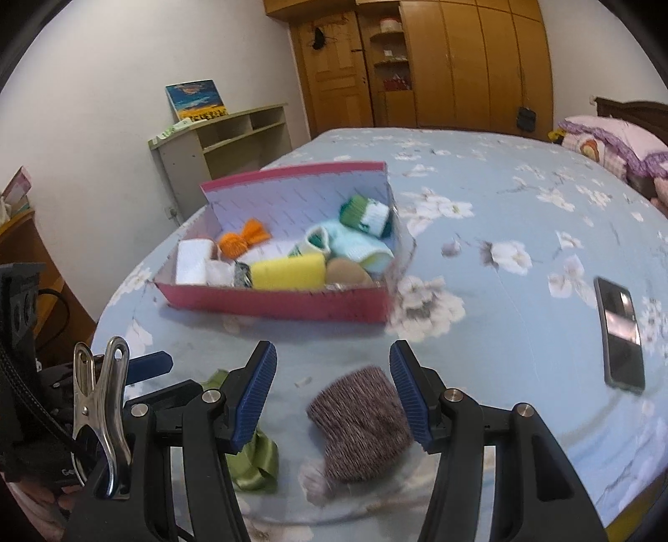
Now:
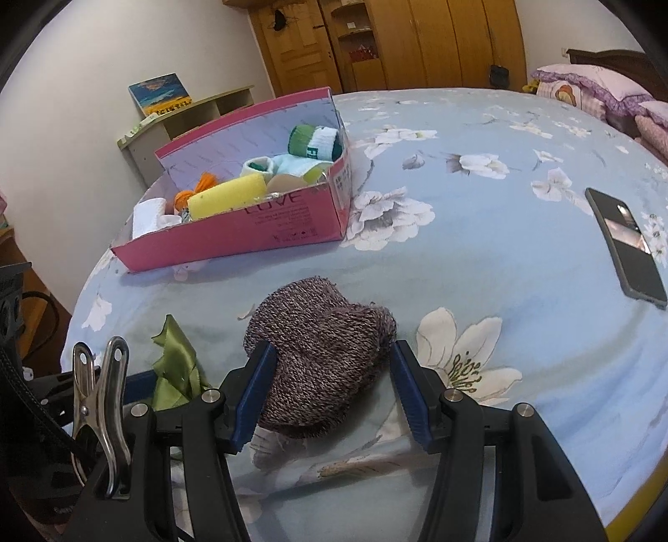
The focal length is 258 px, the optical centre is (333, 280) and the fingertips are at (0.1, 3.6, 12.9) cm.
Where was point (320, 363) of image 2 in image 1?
[378, 437]
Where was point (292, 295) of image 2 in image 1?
[357, 382]
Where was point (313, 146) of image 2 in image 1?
[365, 223]
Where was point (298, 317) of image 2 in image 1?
[362, 400]
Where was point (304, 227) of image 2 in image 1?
[357, 312]
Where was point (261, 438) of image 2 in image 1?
[312, 480]
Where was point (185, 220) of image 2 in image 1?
[239, 276]
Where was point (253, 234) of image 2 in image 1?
[310, 309]
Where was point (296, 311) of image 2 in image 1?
[360, 395]
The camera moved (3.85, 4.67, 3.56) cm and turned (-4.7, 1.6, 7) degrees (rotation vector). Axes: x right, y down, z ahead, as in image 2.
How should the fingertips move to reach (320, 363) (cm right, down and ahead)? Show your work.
Match in image 1: (378, 437)
Lens distortion: too large to triangulate
Estimated depth ≈ 10.1 cm
Right of the camera ≈ -0.5 cm
Down from the camera ≈ 3.4 cm
Offset = (right, down, depth) - fingertips = (-0.5, 3.4, 10.1) - (0.1, 3.6, 12.9) = (-0.6, -0.2, -2.8) cm
Between the fingers? maybe
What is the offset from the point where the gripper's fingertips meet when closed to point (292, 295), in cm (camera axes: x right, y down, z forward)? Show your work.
Match in image 1: (357, 382)
Lens distortion: small
Without the rotation = (357, 382) rotated by (4.7, -1.6, -7) degrees = (360, 355)
Shift in x = 360 - 292 = 68 px
Pixels from centre = 360 - 333 = 27 px
Depth = (focal length · move right - pixels from centre · move ahead) / shift = (258 · 3.85 - 27 · 3.56) / 68 = (993.3 - 96.12) / 68 = 897.18 / 68 = 13.2 cm
Right of the camera = (x - centre x) · depth / focal length = (292 - 333) · 13.2 / 258 = -2.1 cm
Down from the camera = (y - centre y) · depth / focal length = (295 - 280) · 13.2 / 258 = 0.8 cm
Offset = (right, down, depth) - fingertips = (-2.1, 0.8, 13.2) - (0.1, 3.6, 12.9) = (-2.2, -2.8, 0.3) cm
Between the fingers? no
